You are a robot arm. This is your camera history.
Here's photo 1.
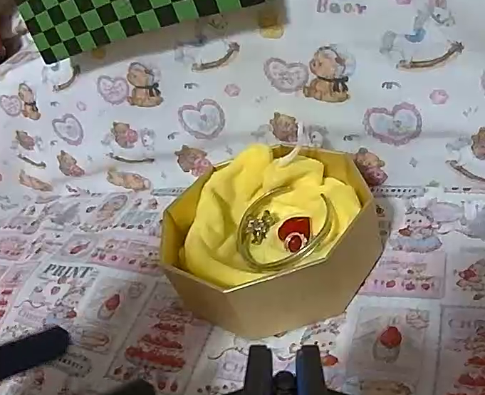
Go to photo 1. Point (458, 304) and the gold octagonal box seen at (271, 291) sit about 10 centimeters from each other.
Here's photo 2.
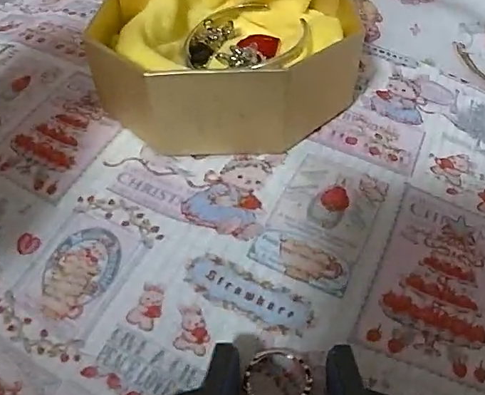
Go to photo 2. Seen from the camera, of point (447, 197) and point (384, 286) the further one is point (447, 197).
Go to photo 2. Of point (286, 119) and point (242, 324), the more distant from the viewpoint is point (286, 119).
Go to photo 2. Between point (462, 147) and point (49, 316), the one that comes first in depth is point (49, 316).
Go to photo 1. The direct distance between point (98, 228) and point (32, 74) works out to 15 centimeters.
